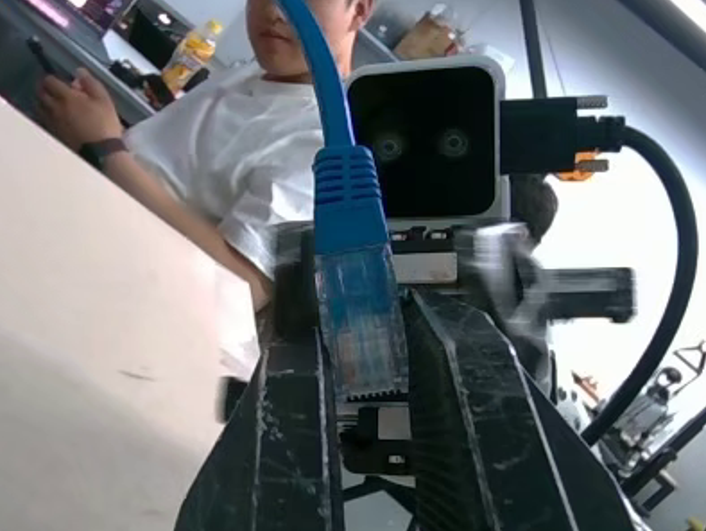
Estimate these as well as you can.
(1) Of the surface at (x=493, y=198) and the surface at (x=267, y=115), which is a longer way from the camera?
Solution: The surface at (x=267, y=115) is more distant.
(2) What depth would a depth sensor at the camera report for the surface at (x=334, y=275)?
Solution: The depth is 9.3 centimeters.
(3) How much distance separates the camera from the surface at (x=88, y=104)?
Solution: Estimated at 88.2 centimeters.
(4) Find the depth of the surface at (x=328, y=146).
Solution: About 11.2 centimeters from the camera.
